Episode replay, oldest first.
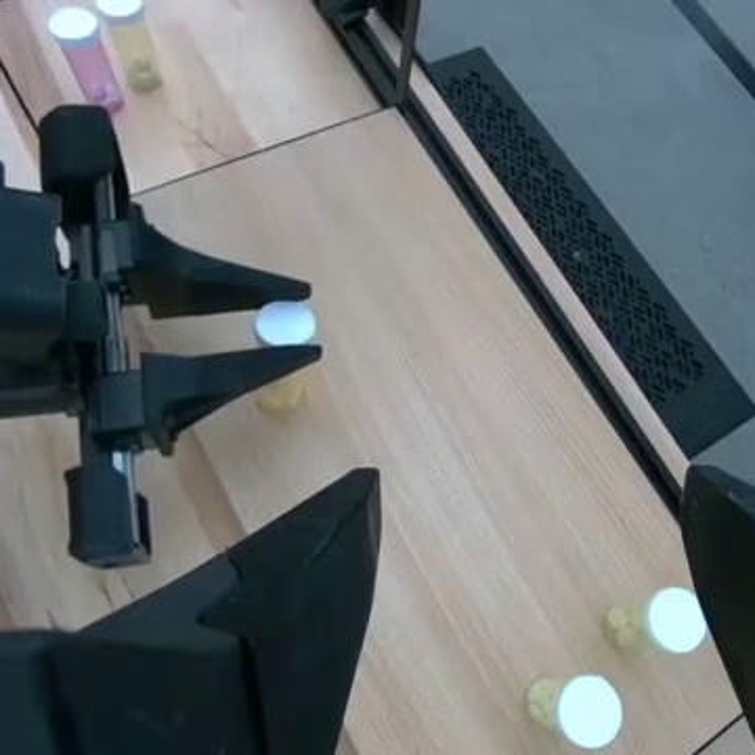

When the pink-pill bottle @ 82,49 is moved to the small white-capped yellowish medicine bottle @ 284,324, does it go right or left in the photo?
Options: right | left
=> right
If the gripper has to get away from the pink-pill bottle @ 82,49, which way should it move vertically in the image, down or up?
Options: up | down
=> down
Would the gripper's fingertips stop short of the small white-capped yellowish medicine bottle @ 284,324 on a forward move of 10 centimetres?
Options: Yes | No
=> Yes
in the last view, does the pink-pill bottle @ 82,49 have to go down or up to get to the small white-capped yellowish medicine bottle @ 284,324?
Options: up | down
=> down
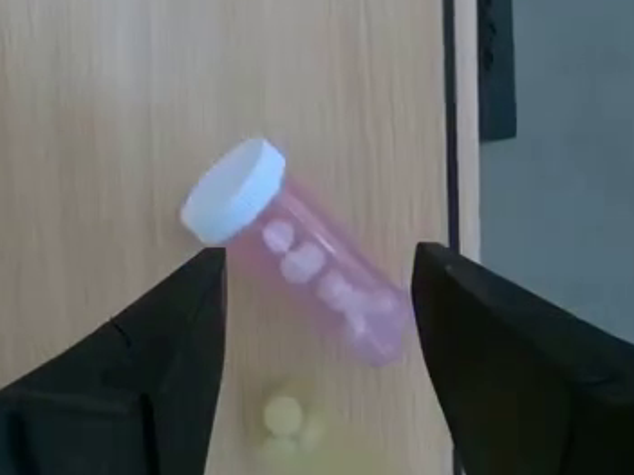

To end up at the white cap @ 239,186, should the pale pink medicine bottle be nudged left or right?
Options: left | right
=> left
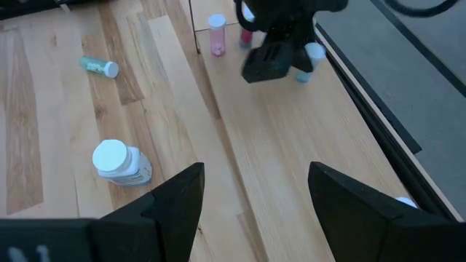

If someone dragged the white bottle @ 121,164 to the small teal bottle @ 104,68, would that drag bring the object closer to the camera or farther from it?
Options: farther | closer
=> farther
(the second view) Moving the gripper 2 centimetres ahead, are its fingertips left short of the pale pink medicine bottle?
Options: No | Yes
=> Yes
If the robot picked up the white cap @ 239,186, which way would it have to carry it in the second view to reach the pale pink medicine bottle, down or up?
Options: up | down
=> down
